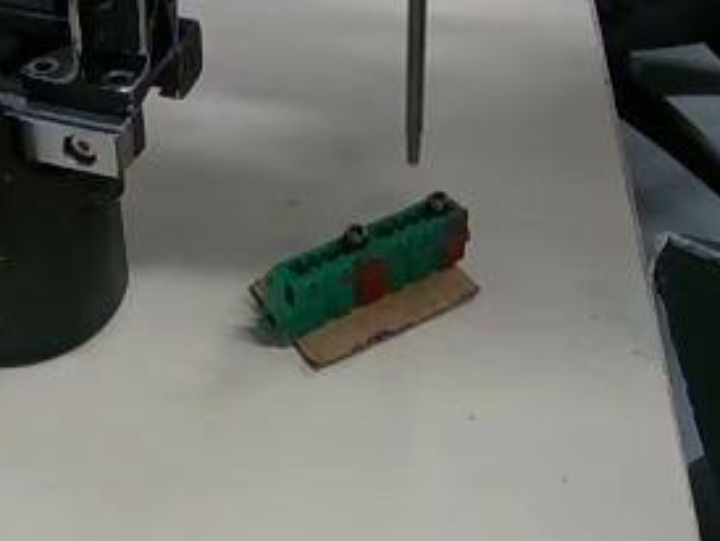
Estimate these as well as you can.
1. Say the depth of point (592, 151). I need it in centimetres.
26.8 centimetres
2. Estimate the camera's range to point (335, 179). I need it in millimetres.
253 millimetres
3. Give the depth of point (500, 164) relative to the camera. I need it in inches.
10.3 inches
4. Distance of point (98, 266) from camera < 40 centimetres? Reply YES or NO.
YES
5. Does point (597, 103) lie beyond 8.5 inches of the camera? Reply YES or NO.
YES
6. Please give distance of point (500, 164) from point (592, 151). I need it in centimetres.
2.5 centimetres
